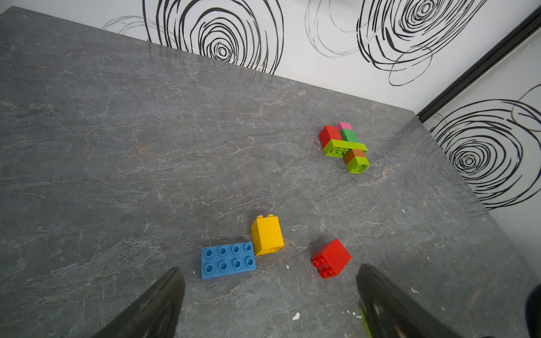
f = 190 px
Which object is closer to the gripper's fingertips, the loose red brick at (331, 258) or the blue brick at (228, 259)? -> blue brick
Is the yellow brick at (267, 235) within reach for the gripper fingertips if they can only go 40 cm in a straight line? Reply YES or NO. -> YES
